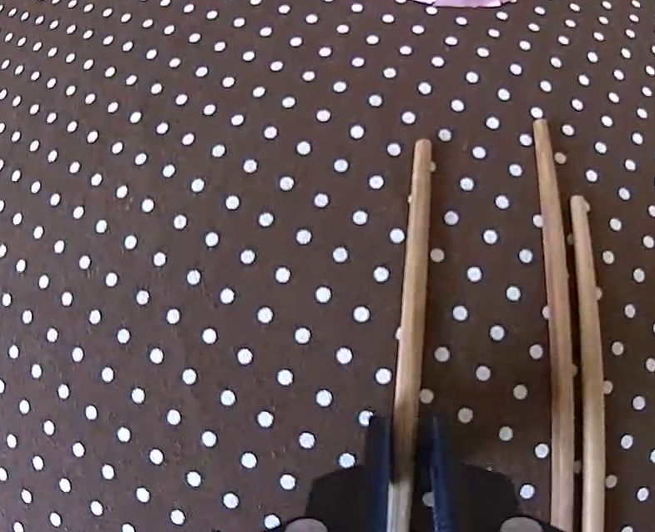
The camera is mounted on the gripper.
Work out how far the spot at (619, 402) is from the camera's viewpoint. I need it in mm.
Close to 122 millimeters.
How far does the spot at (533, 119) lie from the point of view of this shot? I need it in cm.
I'd say 14.7 centimeters.
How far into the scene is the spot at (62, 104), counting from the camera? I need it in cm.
Its depth is about 15.8 centimeters.
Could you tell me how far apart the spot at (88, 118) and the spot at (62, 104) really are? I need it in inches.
I'd say 0.6 inches.
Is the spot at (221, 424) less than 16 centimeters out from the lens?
Yes
